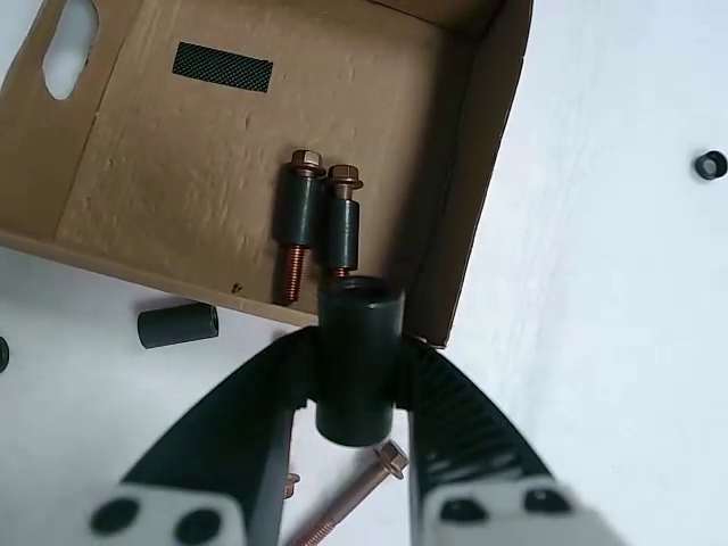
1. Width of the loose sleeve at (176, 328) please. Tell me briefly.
Edge to edge, the loose sleeve at (176, 328) spans 1.7 cm.
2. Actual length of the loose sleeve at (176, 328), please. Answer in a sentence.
The estimated length of the loose sleeve at (176, 328) is 3.6 cm.
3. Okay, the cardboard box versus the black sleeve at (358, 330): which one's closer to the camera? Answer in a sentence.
Between the cardboard box and the black sleeve at (358, 330), the lens is nearest to the black sleeve.
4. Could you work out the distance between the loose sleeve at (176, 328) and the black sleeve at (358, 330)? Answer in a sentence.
The distance of the loose sleeve at (176, 328) from the black sleeve at (358, 330) is about 14.4 cm.
